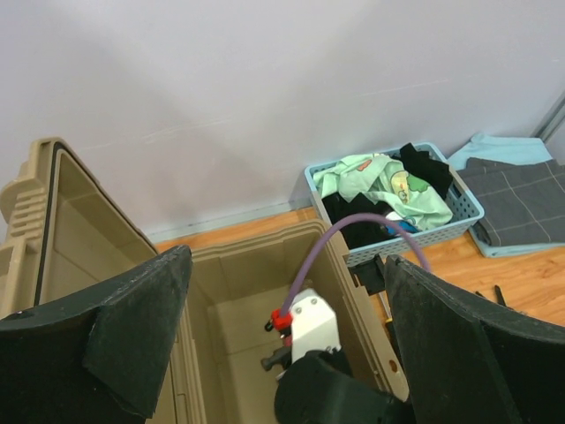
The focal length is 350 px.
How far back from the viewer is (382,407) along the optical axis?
0.25 m

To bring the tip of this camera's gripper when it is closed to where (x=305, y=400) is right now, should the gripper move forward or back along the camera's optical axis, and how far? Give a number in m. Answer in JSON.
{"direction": "forward", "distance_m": 0.102}

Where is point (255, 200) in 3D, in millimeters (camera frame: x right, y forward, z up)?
(-69, 733, 30)

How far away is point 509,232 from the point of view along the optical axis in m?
0.65

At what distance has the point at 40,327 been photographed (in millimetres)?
62

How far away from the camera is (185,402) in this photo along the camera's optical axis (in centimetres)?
37.0

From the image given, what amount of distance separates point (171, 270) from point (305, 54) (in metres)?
0.45

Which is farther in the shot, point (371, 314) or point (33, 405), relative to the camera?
point (371, 314)

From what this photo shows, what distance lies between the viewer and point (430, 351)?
0.327 feet

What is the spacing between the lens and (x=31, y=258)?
21.1cm

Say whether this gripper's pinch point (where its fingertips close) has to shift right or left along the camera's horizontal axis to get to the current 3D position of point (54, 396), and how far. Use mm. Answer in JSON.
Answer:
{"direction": "left", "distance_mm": 45}

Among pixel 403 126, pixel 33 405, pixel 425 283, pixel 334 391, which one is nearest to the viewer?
pixel 33 405

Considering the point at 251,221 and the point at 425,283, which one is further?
the point at 251,221

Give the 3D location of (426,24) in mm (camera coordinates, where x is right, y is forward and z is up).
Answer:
(210, 515, 288)

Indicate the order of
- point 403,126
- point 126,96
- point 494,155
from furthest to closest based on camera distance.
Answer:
point 494,155 → point 403,126 → point 126,96

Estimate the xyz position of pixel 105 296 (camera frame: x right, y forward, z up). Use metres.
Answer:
(-0.048, 0.090, -0.021)

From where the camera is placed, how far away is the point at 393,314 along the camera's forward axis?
0.442 ft

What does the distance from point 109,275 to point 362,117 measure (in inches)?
19.10

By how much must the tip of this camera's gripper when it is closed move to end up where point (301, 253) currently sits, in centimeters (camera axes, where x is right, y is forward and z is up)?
(2.2, 39.9, -4.2)

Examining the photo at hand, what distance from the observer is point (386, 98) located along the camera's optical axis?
611 millimetres

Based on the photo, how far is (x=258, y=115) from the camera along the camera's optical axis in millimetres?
560

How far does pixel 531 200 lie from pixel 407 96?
0.34 meters

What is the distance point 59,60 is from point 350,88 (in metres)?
0.41

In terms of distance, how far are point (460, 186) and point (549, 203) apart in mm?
196

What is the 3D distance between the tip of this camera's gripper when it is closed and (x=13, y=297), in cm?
15.5

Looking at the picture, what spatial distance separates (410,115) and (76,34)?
552 millimetres
